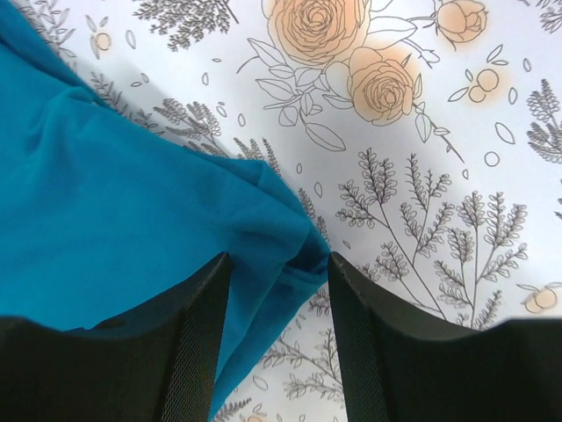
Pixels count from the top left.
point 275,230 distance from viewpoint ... 143 millimetres
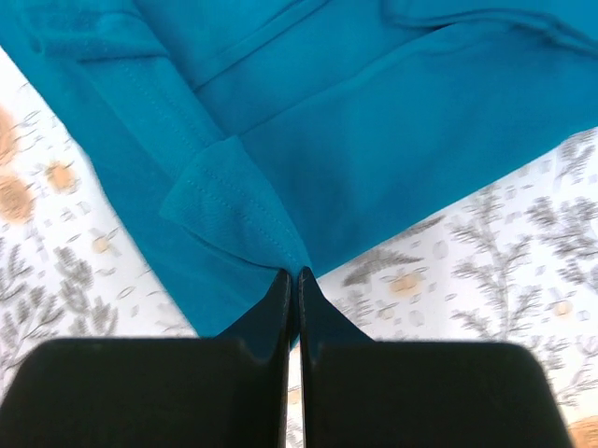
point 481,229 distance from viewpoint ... 214 millimetres
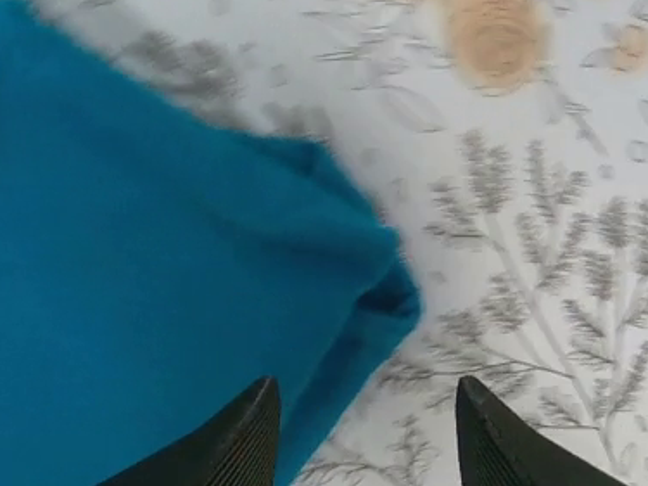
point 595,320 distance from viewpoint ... 209 millimetres
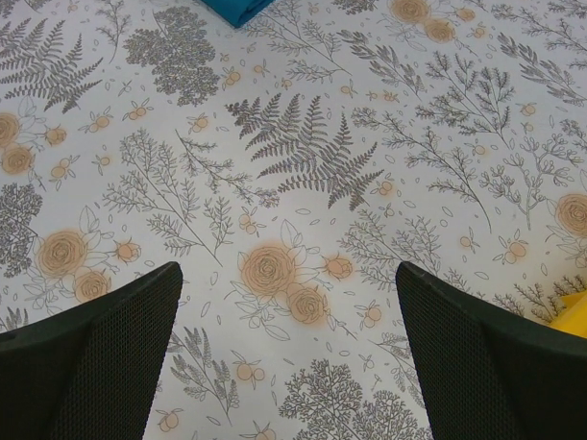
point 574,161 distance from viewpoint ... 333 millimetres
